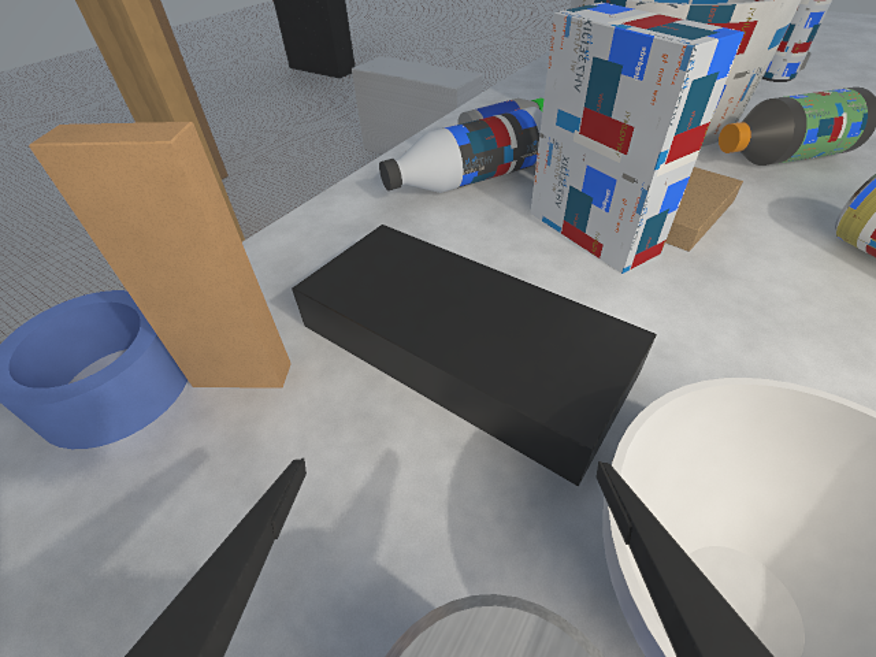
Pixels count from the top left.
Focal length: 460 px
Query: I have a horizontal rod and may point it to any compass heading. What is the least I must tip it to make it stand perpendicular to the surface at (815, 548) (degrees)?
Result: 44 deg
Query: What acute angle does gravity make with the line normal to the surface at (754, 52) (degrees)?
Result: 86 deg
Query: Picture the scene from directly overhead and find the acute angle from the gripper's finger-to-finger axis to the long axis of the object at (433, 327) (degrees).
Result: 35 deg
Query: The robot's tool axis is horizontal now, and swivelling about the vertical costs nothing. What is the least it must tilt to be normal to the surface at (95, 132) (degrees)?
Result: 90 deg
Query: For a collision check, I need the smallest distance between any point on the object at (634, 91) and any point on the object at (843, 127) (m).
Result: 0.178 metres
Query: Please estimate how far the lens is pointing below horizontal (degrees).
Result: 45 deg
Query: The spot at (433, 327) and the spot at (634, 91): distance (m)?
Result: 0.217 metres
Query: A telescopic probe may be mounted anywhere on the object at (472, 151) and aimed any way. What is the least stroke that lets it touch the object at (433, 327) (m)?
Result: 0.091 metres
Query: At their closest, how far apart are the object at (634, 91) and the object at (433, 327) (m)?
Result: 0.100 metres
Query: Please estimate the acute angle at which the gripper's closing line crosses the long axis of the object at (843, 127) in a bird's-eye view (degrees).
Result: 15 deg
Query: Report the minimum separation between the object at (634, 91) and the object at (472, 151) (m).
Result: 0.058 metres
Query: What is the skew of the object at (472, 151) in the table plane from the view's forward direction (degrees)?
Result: 65 deg
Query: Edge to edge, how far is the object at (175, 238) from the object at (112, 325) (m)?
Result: 0.007 metres
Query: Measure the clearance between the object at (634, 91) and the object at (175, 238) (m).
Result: 0.277 metres
